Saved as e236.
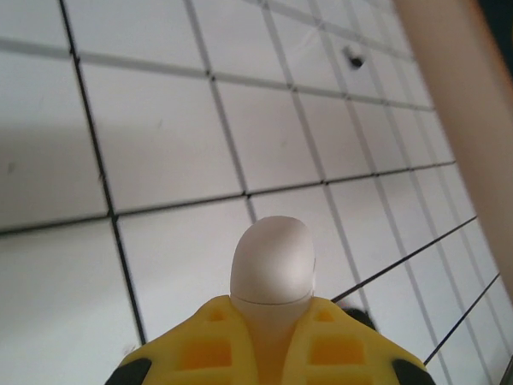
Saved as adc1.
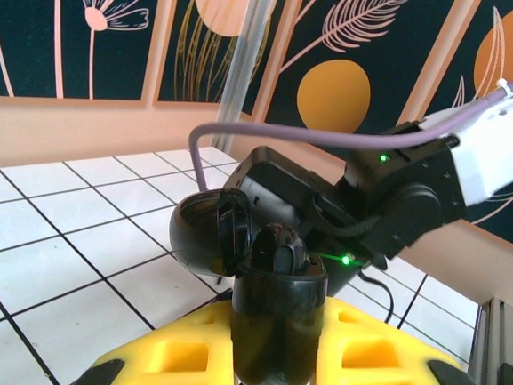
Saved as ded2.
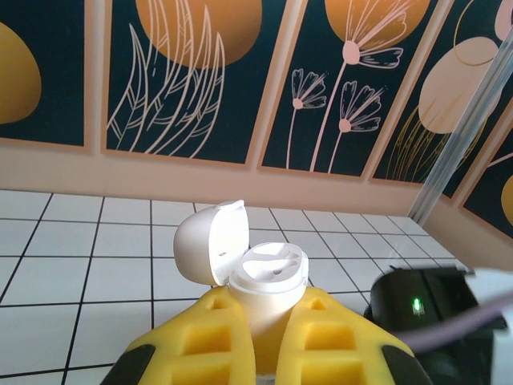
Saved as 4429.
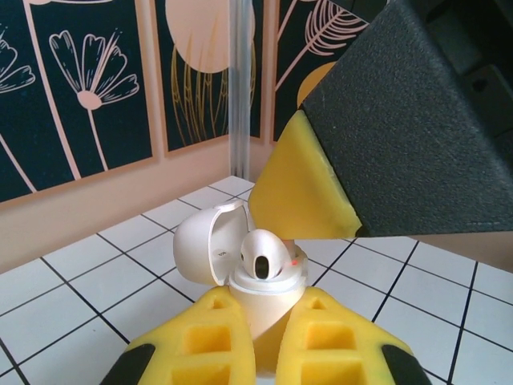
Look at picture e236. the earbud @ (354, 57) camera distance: 446 mm
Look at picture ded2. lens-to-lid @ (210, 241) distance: 84 mm
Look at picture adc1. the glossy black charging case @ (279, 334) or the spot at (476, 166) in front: the glossy black charging case @ (279, 334)
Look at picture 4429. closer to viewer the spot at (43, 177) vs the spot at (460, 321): the spot at (460, 321)
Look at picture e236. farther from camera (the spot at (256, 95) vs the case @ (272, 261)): the spot at (256, 95)
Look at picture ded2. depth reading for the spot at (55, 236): 560 mm
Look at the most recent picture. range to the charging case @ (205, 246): 80 mm
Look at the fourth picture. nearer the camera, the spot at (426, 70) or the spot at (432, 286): the spot at (426, 70)
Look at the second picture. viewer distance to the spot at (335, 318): 78 mm
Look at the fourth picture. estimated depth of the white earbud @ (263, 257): 82 mm
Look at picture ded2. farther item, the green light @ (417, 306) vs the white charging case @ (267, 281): the green light
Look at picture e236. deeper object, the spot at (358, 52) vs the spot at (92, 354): the spot at (358, 52)
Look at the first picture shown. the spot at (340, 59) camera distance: 427 mm
